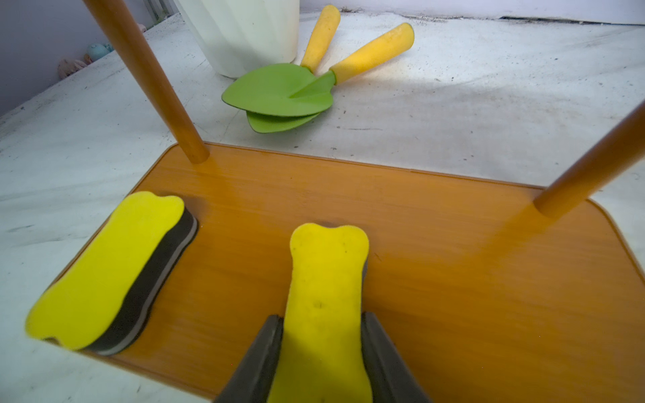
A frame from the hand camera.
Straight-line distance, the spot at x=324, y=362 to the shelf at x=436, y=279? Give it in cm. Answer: 7.0 cm
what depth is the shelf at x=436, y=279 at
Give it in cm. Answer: 11.5 cm
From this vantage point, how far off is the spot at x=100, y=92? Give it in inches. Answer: 10.3 in
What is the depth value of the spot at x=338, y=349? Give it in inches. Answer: 3.2 in
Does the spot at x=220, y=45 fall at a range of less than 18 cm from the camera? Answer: no
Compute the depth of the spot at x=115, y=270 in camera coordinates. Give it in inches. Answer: 4.1 in
